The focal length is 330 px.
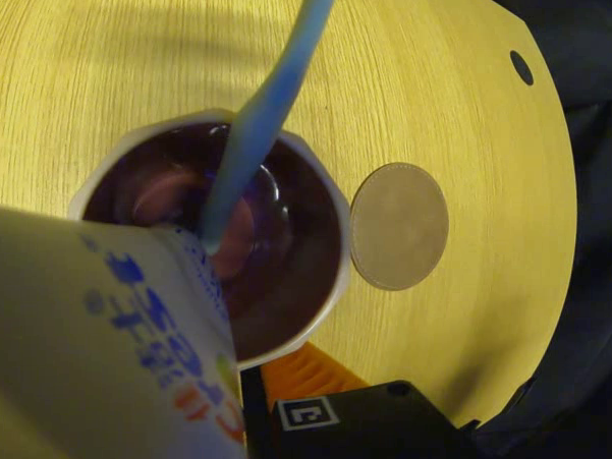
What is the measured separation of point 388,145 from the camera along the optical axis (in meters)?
0.264

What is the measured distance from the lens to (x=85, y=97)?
6.54 inches

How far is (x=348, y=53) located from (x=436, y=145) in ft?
0.413

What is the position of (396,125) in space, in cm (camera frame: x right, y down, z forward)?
(8.4, -9.8, 26.6)

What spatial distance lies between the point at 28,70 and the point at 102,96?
0.071 metres

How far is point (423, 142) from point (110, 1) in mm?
303

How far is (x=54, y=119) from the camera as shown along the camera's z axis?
15.9 centimetres

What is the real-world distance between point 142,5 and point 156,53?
55mm

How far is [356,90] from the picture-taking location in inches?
9.71

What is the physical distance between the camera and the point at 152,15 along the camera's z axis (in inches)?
6.85

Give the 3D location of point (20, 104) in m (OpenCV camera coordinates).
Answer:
(-0.195, -0.096, 0.146)

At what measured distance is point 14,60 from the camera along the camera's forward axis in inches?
5.33

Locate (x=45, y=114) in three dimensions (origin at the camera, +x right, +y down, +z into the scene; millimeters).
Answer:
(-174, -87, 156)

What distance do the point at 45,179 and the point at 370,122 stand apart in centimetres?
25.4

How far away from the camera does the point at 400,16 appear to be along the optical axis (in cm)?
26.3

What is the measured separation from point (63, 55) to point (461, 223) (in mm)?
395

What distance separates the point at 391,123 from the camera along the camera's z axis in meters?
0.264

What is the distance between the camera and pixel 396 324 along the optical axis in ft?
0.962
